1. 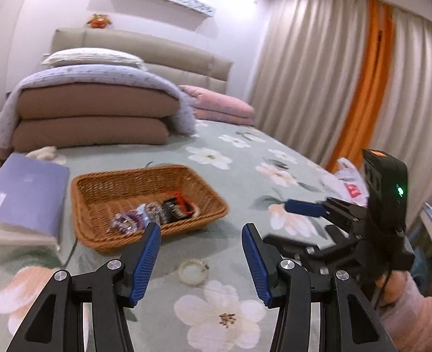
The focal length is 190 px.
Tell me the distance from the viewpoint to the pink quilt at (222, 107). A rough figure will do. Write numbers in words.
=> one hundred forty-eight centimetres
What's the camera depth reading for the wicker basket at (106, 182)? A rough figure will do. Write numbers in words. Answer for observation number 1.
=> thirty-six centimetres
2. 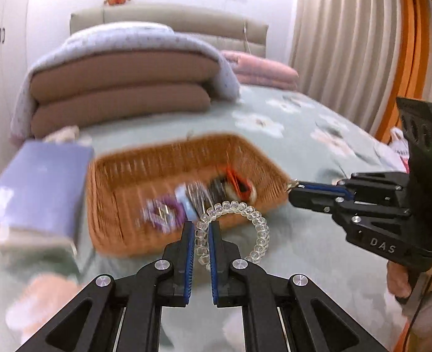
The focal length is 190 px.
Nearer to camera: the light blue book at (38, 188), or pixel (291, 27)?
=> the light blue book at (38, 188)
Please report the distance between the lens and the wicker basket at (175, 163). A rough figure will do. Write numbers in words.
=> thirty-four centimetres
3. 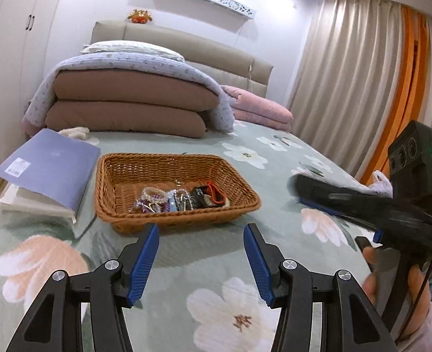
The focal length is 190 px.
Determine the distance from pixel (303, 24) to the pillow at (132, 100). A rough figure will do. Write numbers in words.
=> two hundred seventy centimetres
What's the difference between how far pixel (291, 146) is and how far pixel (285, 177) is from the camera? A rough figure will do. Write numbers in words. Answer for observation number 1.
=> one hundred eighteen centimetres
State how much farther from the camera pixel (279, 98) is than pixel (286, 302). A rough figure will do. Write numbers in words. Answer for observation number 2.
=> one hundred one centimetres
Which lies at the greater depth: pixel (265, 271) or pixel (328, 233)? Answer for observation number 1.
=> pixel (328, 233)
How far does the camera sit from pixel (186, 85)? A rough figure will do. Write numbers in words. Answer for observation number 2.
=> sixty centimetres
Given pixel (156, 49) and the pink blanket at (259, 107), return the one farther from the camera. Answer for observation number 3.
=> the pink blanket at (259, 107)
